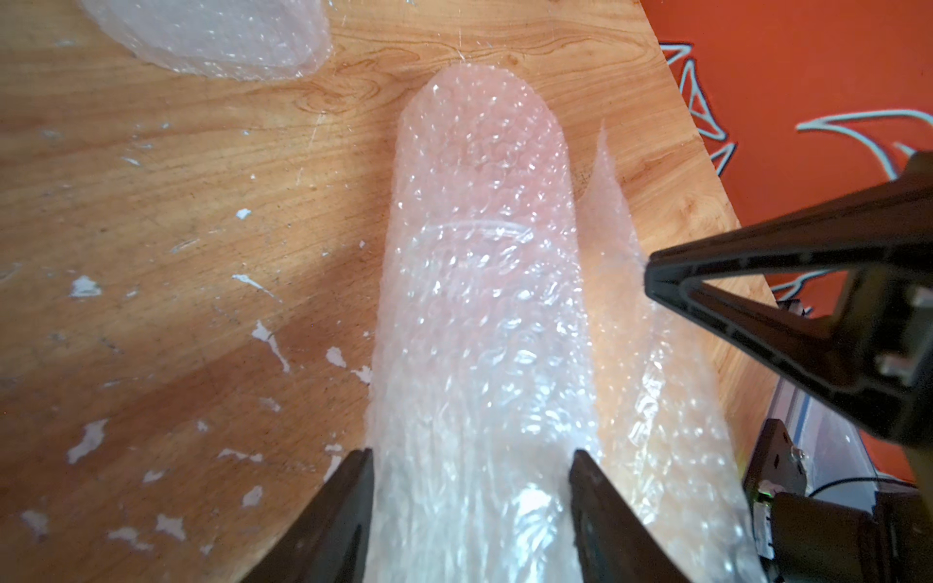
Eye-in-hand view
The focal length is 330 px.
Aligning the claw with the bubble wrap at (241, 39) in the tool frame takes 10.2 centimeters to the left and 11.3 centimeters up.
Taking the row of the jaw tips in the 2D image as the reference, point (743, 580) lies below it.
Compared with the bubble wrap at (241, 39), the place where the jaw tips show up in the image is lower.
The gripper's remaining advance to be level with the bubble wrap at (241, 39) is 11.2 centimeters.
